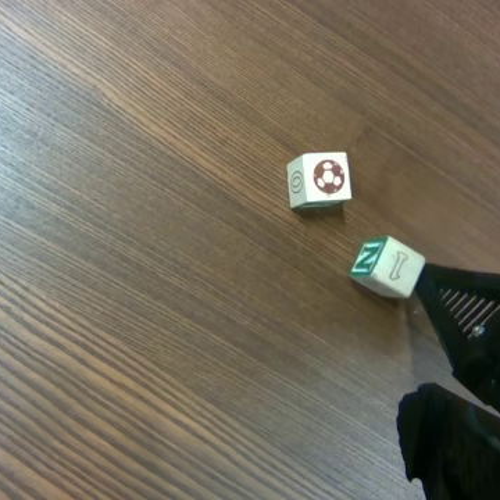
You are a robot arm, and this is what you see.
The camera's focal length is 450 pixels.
[request] in the picture, is the soccer-ball cube located at (320,185) down or up relative to the small green-printed cube located at (388,268)?
[reply] up
[request] Does the soccer-ball cube located at (320,185) have a width larger than 5 cm?
[reply] nope
[request] Keeping the camera still, which direction would the small green-printed cube located at (388,268) have to move to be centred left-to-right in the image? Answer left or right.
[reply] left
